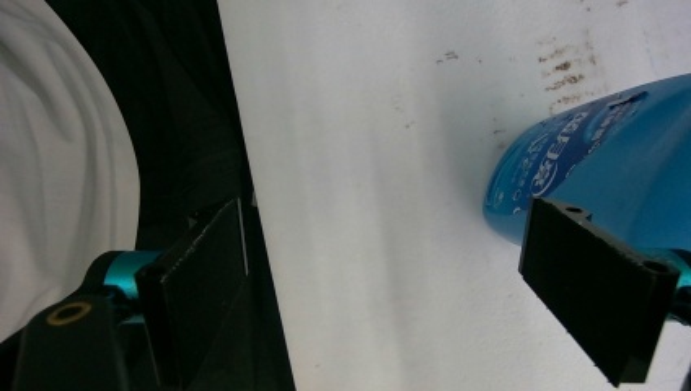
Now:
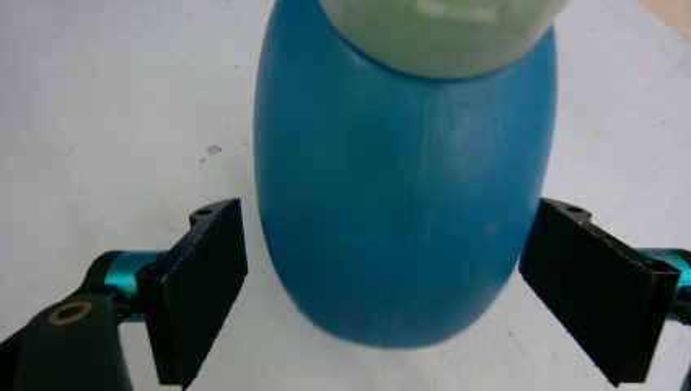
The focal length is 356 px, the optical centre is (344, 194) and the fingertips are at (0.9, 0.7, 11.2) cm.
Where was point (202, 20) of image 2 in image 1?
out of view
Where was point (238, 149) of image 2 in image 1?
[472, 63]
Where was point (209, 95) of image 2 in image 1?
[464, 0]
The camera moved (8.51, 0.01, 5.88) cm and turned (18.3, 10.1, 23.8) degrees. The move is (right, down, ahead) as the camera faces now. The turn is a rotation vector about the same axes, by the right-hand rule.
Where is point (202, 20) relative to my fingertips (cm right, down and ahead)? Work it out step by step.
Match in image 1: out of view, so can't triangulate
Depth: about 26.1 cm
Right of the camera: about -10.5 cm
Down from the camera: about -13.0 cm
From the fingertips = (right, down, depth) - fingertips = (-10.5, -13.0, 26.1) - (0.9, 0.7, 11.2) = (-11.4, -13.7, 14.9) cm
Would the fingertips close on that exact spot? no
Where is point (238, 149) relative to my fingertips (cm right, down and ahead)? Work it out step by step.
Match in image 1: (472, 63)
Lens distortion: small
Without the rotation = (472, 63) rotated by (-18.3, -10.1, -23.8) degrees = (365, 158)
Disparity in x = 365 - 238 = 127 px
Pixels from centre = 365 - 344 = 21 px
Depth = (focal length * move right - pixels from centre * move ahead) / disparity = (356 * 8.51 - 21 * 5.88) / 127 = (3029.56 - 123.48) / 127 = 2906.08 / 127 = 22.9 cm
Right of the camera = (x - centre x) * depth / focal length = (238 - 344) * 22.9 / 356 = -6.8 cm
Down from the camera = (y - centre y) * depth / focal length = (149 - 194) * 22.9 / 356 = -2.9 cm
From the fingertips = (right, down, depth) - fingertips = (-6.8, -2.9, 22.9) - (0.9, 0.7, 11.2) = (-7.7, -3.6, 11.7) cm
Would the fingertips close on that exact spot? no
